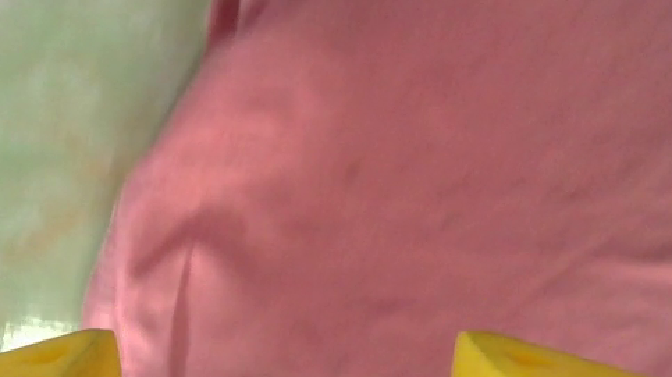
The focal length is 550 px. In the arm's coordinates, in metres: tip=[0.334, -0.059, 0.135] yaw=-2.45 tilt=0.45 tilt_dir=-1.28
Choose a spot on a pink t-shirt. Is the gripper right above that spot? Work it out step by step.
Pink t-shirt: at (459, 139)
Going straight down, the gripper lands at: (228, 200)
Offset right in the image ≈ 0.095 m
Offset up in the image ≈ 0.024 m
Image right, in the arm's axes = (cos(yaw), sin(yaw)) = (cos(-2.45), sin(-2.45)) = (-0.770, -0.638)
Image up, in the arm's axes = (-sin(yaw), cos(yaw)) = (0.638, -0.770)
Move = offset right × image right + offset up × image up = 0.095 × (-0.770, -0.638) + 0.024 × (0.638, -0.770) = (-0.058, -0.079) m
Target = tip + move = (0.334, -0.059) + (-0.058, -0.079) = (0.276, -0.138) m
Length of the move = √((-0.058)² + (-0.079)²) = 0.098 m
Lined up (within 0.02 m)? 0.098 ≥ 0.02, so no
